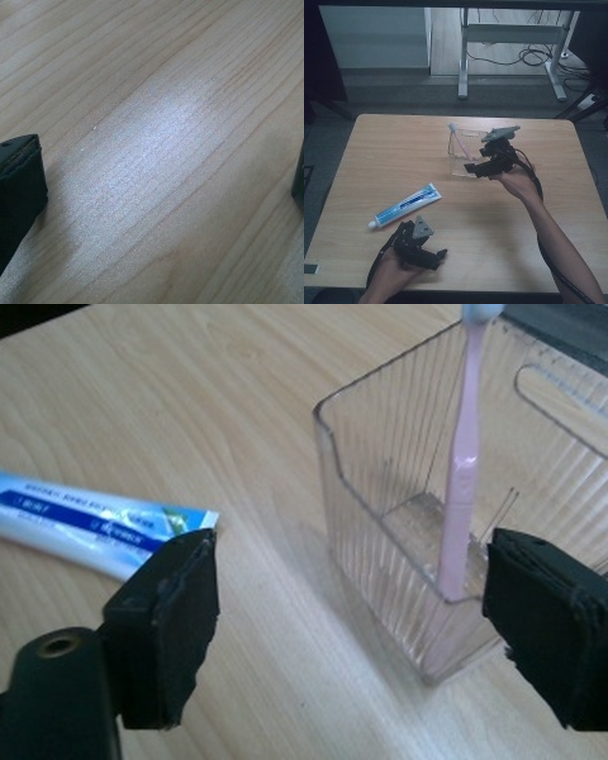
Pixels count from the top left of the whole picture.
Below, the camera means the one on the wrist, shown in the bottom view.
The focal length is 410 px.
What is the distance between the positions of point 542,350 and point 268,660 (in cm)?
18.6

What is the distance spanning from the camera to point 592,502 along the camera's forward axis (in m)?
0.167

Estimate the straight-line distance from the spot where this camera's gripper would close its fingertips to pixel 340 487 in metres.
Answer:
0.064

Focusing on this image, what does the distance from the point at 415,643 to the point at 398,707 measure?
0.036 metres

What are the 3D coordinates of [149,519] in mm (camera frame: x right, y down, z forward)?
(-91, -7, 245)

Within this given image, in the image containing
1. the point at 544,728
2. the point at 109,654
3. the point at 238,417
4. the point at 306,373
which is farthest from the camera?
the point at 306,373

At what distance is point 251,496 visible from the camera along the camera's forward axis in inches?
10.66

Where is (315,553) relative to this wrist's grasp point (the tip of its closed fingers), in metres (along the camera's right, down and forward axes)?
(-0.005, 0.007, 0.134)

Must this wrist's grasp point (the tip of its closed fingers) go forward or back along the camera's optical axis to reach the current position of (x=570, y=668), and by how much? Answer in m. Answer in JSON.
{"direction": "back", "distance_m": 0.042}

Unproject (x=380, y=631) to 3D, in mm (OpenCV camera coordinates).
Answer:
(41, 53, 219)

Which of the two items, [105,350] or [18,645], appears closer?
[18,645]

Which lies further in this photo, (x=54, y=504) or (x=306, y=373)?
(x=306, y=373)

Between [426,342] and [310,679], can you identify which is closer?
[426,342]

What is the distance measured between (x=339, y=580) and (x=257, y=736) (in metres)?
0.090

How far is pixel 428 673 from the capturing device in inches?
7.67

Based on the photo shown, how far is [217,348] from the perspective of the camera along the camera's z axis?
14.09 inches

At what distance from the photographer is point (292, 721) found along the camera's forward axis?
0.652 ft

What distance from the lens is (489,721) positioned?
0.192 m

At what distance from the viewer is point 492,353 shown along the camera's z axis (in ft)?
0.578

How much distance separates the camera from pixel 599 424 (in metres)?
0.150

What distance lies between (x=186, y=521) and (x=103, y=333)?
0.810 feet

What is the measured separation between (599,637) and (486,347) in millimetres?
152

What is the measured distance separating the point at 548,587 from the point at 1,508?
277 mm

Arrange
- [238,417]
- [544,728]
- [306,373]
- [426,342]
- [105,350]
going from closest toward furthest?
[426,342]
[544,728]
[238,417]
[306,373]
[105,350]

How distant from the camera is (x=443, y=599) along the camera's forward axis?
0.135 meters

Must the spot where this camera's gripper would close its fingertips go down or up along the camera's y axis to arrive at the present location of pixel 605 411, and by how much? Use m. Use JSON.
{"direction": "up", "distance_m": 0.050}

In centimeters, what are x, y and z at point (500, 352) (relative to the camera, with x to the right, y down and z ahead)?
(8.4, -7.7, 17.3)
